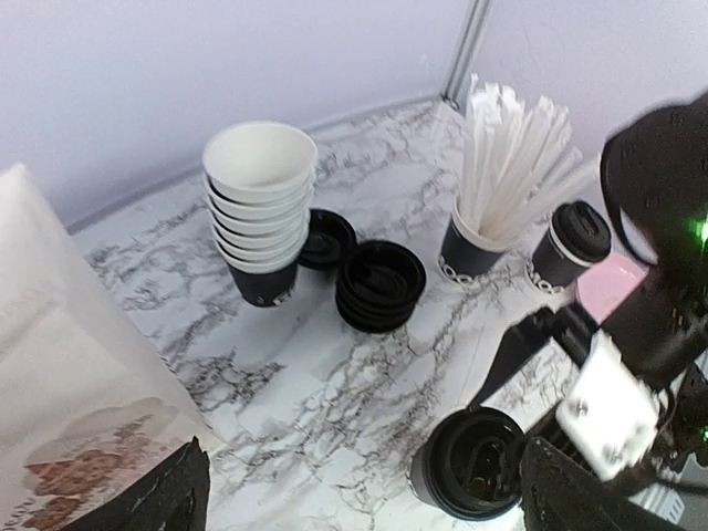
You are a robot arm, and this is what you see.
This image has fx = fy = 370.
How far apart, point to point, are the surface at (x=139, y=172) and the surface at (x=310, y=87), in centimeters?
30.1 centimeters

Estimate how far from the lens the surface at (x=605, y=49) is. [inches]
18.4 inches

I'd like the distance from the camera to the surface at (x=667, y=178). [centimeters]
9.9 centimeters

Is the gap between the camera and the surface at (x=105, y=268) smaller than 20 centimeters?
no

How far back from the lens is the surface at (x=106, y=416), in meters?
0.151 meters

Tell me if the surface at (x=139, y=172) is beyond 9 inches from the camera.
yes

